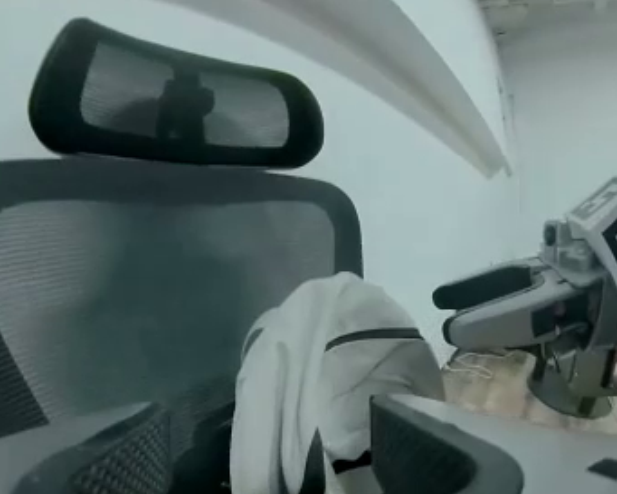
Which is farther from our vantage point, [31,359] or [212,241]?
[212,241]

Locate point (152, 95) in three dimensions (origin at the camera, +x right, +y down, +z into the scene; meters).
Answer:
(-0.165, -0.172, 0.252)

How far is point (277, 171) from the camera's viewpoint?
383mm

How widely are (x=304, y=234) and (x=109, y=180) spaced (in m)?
0.268

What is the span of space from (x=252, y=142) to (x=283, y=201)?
0.300ft

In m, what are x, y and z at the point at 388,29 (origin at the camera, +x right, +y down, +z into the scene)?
(0.228, -0.584, 0.635)

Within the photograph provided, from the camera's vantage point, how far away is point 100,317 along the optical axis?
7.85 inches

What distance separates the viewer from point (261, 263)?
347 mm

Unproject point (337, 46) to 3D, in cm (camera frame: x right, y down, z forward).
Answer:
(8.6, -51.4, 62.5)

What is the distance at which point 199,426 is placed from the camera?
25.8 cm

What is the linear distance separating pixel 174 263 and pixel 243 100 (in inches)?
9.28

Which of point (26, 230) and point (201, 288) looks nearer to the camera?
point (26, 230)

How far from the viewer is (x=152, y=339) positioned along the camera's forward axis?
0.236 meters

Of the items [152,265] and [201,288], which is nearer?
[152,265]

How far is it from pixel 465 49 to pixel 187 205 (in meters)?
1.502

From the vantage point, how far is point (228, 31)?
1.317 feet

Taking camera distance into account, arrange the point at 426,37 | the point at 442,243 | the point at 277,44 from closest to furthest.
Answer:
the point at 277,44, the point at 426,37, the point at 442,243

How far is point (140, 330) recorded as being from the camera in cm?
22.8

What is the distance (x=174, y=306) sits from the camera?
0.846 feet

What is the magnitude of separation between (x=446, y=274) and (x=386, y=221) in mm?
567

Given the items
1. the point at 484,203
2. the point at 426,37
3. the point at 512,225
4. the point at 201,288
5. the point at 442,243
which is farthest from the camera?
the point at 512,225

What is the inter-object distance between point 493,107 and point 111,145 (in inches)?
84.10

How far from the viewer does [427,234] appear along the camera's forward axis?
0.975 meters
